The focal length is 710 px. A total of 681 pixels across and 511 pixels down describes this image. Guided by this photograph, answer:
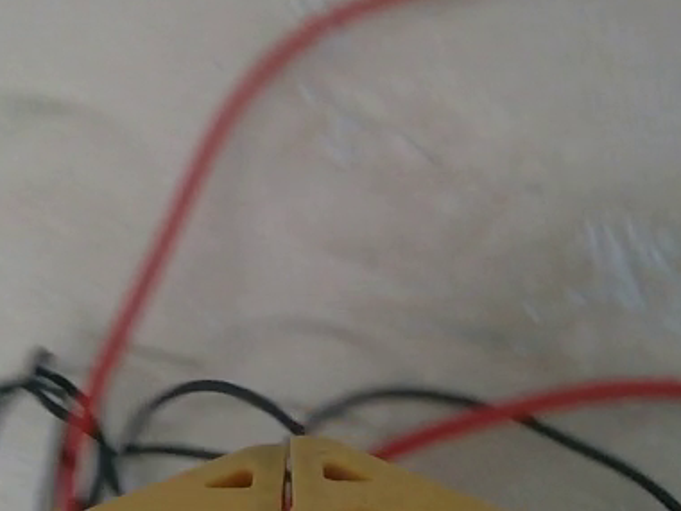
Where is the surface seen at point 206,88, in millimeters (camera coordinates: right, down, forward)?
(-28, -35, 144)

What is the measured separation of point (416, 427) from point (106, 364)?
0.06 m

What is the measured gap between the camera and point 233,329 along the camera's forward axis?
0.449 ft

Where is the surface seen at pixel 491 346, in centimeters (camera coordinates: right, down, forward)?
(2.6, 1.6, 12.6)

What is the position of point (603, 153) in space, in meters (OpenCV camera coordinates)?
(0.045, -0.018, 0.125)

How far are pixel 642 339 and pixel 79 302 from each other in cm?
10.7

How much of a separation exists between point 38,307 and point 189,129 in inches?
1.96

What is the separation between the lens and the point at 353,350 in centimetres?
13.1

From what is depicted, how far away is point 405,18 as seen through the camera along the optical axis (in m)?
0.14

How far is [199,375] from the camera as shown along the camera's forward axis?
0.450 ft

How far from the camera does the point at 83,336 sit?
14.4 cm

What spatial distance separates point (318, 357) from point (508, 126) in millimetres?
55

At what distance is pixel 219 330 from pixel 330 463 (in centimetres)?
5.8

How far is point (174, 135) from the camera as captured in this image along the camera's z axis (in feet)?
0.47

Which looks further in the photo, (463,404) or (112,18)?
(112,18)

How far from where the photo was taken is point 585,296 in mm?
123

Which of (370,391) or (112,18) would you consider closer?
(370,391)

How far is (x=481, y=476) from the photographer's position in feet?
0.41

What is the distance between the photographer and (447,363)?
127mm
